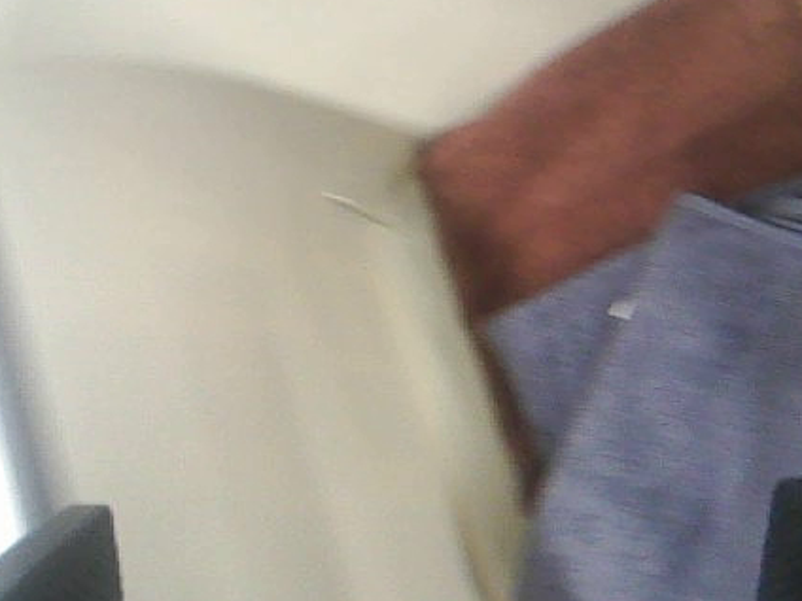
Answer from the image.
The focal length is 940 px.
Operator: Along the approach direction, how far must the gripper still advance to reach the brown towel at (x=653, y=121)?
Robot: 229 millimeters
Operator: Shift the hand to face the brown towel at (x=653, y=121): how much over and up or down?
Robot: 83 millimeters to the right, then 18 millimeters up
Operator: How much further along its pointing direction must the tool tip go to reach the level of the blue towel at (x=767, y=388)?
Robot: 154 millimeters
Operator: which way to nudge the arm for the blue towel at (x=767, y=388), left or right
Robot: right
